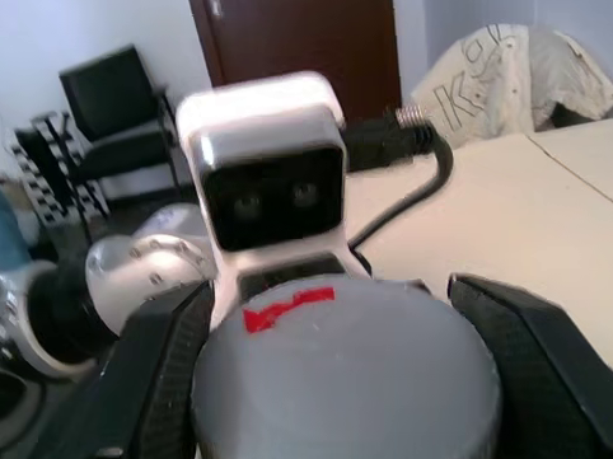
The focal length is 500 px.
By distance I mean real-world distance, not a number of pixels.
Query: How far are the spot at (x=387, y=370) and the spot at (x=300, y=160) from each other? A rough figure will do.
Result: about 74 millimetres
Query: how far away is the spot at (x=482, y=370) from the camera in this shot
A rough figure will do.
Result: about 75 millimetres
Query: I need to know which of the spot at (x=300, y=160) and the spot at (x=387, y=370) is farther from the camera.
Result: the spot at (x=300, y=160)
Query: Let me know the depth of the spot at (x=193, y=303). A rough figure will do.
Result: about 83 millimetres
Query: what is distance of the spot at (x=172, y=340) to the camera
A rough figure will do.
Result: about 71 millimetres
Query: distance camera the spot at (x=453, y=333)
A rough figure will do.
Result: about 81 millimetres
Query: distance from camera to the spot at (x=435, y=420)? A rough figure will do.
Result: about 69 millimetres
